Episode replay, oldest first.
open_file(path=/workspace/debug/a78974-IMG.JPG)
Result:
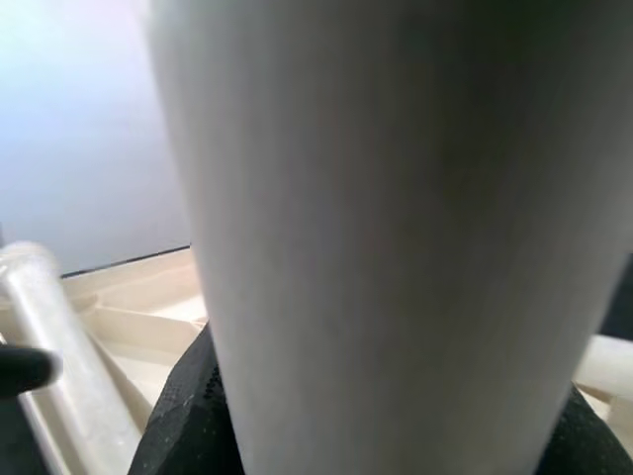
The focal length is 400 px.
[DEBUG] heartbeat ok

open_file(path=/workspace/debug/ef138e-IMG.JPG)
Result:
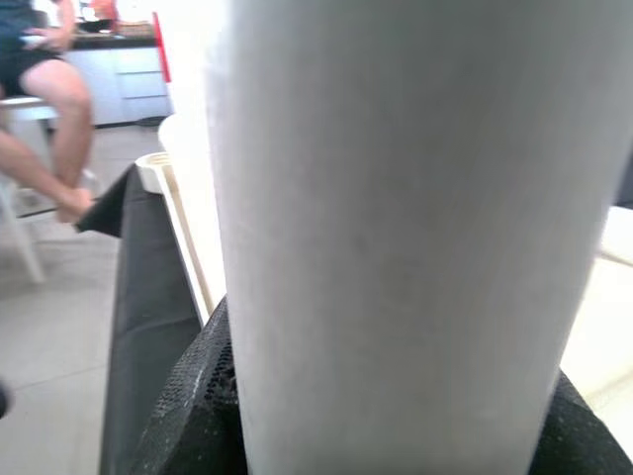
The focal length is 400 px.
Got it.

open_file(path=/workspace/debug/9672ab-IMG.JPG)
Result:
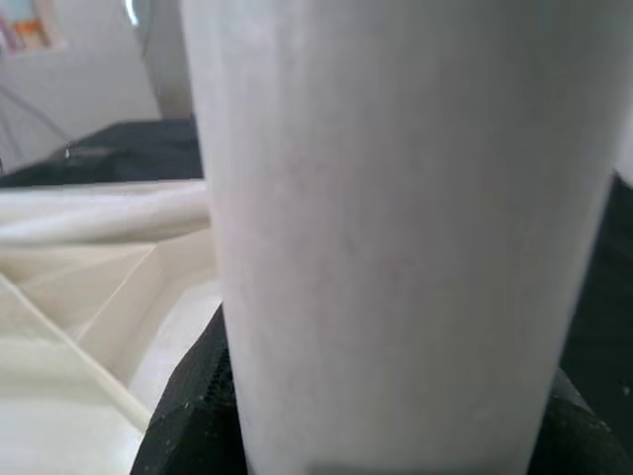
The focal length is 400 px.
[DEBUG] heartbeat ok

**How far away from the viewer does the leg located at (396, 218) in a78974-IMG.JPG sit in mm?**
45 mm

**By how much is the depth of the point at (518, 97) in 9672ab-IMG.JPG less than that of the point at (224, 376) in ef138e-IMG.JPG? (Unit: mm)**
22 mm

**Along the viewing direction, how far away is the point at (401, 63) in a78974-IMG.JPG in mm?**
41 mm

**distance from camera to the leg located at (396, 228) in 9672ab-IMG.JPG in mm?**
46 mm

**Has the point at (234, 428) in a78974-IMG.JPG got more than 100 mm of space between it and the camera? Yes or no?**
no

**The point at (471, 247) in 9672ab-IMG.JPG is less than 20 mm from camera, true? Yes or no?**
no

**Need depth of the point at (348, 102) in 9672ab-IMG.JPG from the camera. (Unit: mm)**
43 mm

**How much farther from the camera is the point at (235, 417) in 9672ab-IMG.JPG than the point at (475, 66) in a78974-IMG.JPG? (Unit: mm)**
21 mm

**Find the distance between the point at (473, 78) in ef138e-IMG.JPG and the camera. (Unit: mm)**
41 mm

